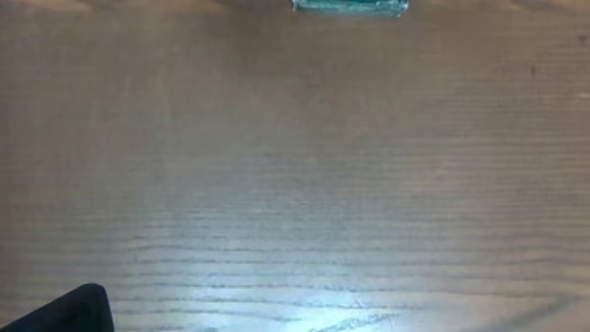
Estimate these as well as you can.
1. What's the distance to the spot at pixel [134, 256] from the camera position?
300 mm
2. What is the depth value of the spot at pixel [312, 109]?
293 mm
3. The spot at pixel [22, 75] — depth?
291 mm
4. is the spot at pixel [165, 101] closer than 130 mm to the camera
Return a boolean.
false
5. Where along the depth axis is the spot at pixel [398, 27], counting from the camera?
289 mm
6. Could you estimate how far the spot at pixel [419, 36] is from the camera?
289 mm
7. What is the depth value of the spot at pixel [418, 124]?
294 mm
